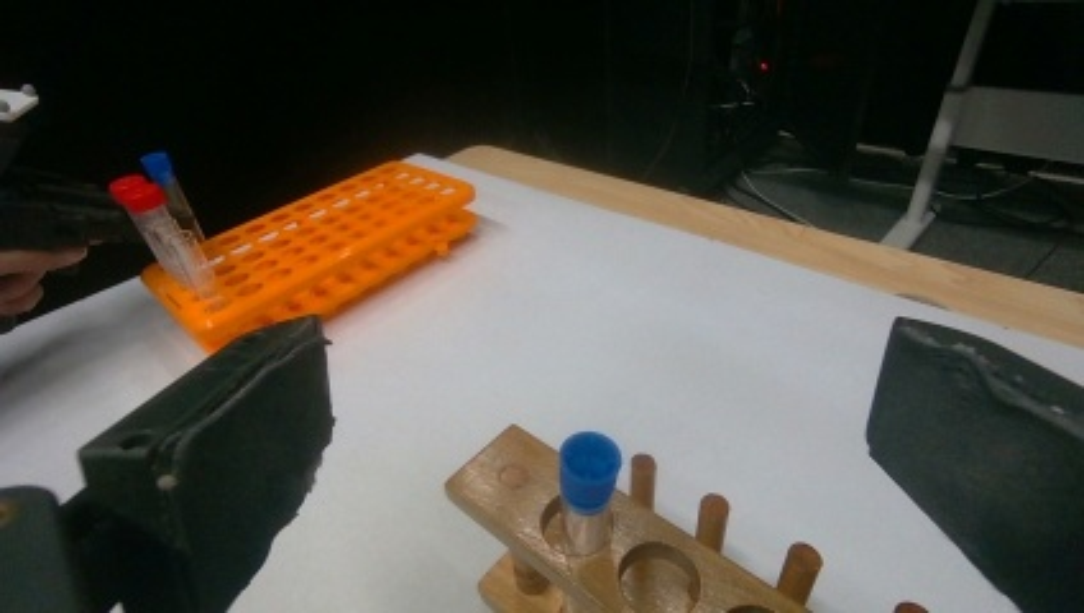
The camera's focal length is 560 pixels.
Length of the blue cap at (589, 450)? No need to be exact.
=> 0.02 m, roughly.
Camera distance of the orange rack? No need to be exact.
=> I'd estimate 0.41 m.
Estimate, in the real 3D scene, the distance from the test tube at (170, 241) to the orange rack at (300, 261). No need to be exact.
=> 0.08 m
